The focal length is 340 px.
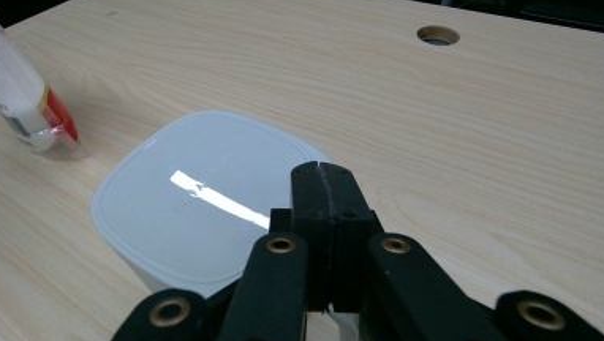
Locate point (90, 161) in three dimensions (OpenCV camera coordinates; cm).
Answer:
(-18.7, -0.8, 29.6)

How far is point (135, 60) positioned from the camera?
1.331 ft

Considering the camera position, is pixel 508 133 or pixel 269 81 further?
pixel 269 81

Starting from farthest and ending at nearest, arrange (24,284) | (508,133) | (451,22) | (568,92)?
(451,22), (568,92), (508,133), (24,284)

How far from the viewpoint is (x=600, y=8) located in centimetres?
88.1

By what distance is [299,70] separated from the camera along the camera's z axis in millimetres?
379

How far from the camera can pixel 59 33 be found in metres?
0.46

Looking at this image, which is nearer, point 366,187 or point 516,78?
point 366,187

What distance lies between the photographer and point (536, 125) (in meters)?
0.31

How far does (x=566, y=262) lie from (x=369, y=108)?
192mm

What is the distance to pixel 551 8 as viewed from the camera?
3.015 feet

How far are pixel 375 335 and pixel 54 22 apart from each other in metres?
0.61

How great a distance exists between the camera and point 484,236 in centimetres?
24.0

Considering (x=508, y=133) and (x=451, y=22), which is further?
(x=451, y=22)

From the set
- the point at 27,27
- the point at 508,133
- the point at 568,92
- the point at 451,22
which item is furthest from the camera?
the point at 27,27

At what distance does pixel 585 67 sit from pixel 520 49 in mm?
63

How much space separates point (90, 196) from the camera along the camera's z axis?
270mm

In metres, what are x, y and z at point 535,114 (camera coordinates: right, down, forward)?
(0.214, -0.052, 0.322)

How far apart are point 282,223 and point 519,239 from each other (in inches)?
8.52

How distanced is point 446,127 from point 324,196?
0.851 feet

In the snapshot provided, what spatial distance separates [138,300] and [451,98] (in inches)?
12.55

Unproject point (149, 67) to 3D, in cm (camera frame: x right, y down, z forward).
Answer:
(-17.9, -12.2, 39.4)

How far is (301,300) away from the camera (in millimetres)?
57
